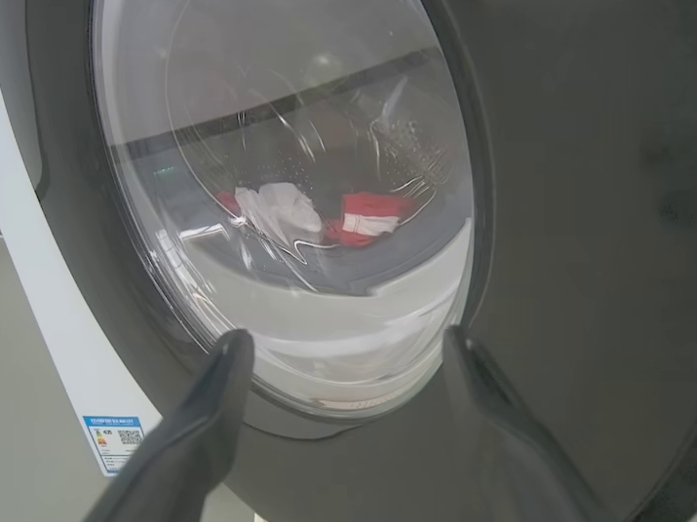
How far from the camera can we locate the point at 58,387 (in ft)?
2.544

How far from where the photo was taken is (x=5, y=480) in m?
0.627

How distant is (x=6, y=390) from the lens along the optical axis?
774mm

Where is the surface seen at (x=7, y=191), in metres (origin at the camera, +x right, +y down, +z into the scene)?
(-0.296, -0.060, 0.404)

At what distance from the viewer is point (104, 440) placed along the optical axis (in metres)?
0.576

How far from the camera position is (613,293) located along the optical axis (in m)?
0.119

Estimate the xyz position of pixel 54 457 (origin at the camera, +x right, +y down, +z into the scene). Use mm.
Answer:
(-418, 281, 660)

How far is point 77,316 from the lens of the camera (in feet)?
1.555

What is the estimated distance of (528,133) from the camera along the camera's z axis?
124mm

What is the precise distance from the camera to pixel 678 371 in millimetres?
113

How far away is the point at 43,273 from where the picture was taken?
448 mm
